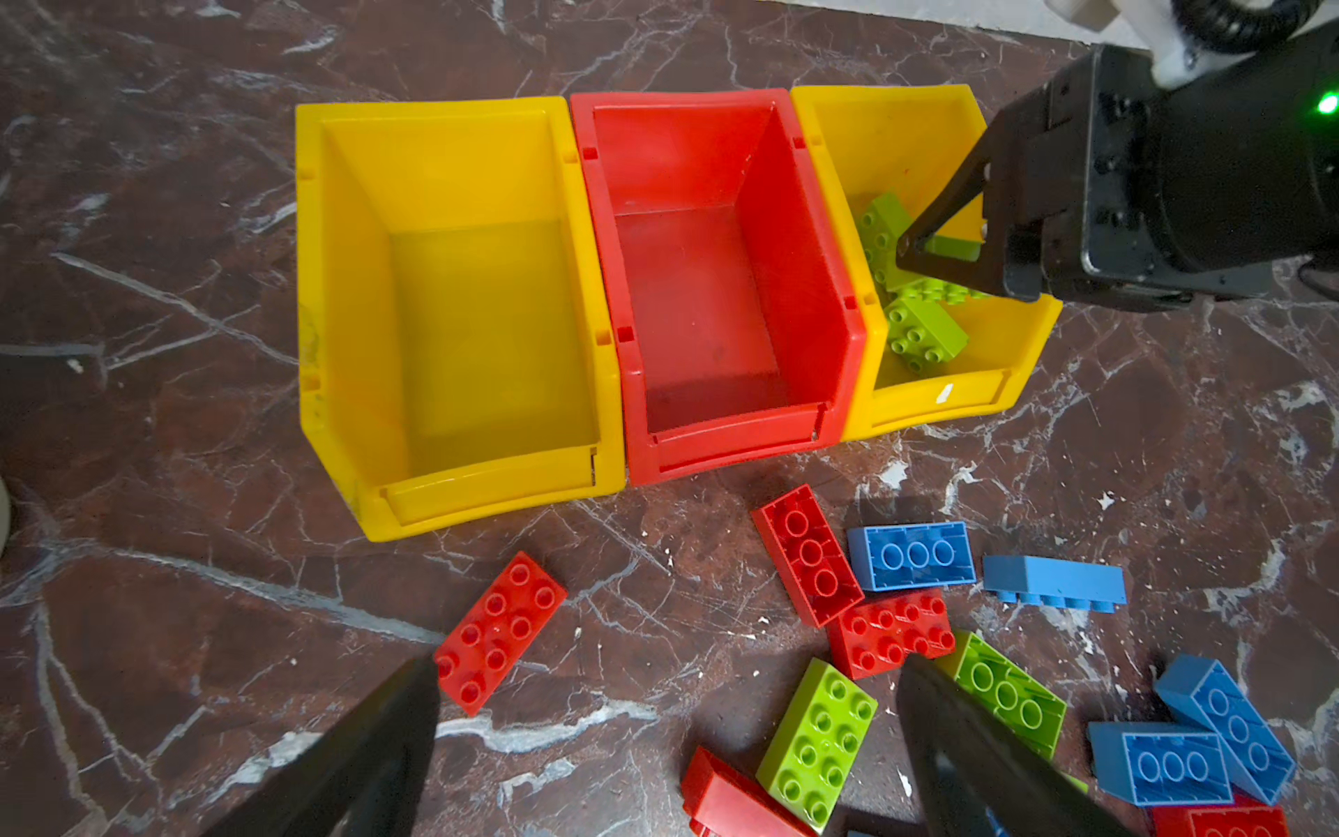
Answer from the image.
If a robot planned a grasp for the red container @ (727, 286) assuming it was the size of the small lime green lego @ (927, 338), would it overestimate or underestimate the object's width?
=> underestimate
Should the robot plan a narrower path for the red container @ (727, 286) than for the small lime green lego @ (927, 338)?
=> no
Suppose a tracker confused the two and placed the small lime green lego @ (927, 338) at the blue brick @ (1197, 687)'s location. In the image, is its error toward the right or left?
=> right
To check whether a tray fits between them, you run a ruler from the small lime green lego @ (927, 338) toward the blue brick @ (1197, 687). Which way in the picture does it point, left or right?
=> right
